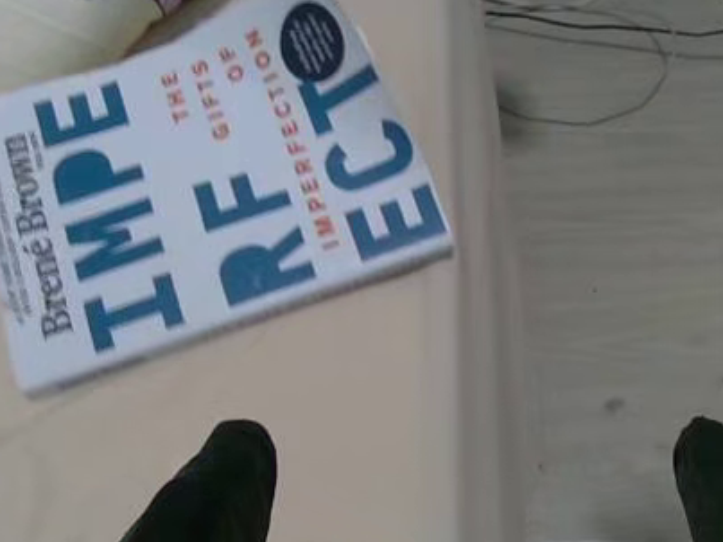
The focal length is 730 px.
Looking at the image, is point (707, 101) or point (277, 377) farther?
point (707, 101)

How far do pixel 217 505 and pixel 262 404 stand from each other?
0.241m

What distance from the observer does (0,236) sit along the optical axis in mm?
350

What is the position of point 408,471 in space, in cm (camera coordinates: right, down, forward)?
(1.9, 8.3, 29.4)

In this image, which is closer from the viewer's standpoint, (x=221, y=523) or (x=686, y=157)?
(x=221, y=523)

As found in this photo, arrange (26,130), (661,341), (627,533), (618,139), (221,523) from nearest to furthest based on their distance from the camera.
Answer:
(221,523) → (26,130) → (627,533) → (661,341) → (618,139)

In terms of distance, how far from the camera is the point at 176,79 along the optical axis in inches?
14.84

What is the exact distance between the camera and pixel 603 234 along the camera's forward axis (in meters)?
0.845

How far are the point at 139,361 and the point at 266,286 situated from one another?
0.222 ft

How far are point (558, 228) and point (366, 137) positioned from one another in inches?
22.06

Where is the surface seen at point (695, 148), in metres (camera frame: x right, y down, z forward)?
(0.411, -0.151, 0.874)

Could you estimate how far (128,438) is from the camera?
32.3 centimetres

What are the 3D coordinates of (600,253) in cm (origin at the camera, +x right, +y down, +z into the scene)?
(28.0, -2.0, 83.4)

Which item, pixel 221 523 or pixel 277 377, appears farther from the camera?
pixel 277 377

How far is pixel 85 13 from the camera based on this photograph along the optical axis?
0.394m

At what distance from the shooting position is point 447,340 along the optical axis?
32.5 cm

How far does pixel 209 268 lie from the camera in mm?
339

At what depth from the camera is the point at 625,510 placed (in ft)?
2.224

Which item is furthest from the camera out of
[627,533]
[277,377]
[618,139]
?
[618,139]

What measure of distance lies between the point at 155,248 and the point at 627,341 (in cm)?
58.8

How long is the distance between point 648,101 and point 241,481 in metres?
0.945

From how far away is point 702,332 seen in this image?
30.23 inches

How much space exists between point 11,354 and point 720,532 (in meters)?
0.320
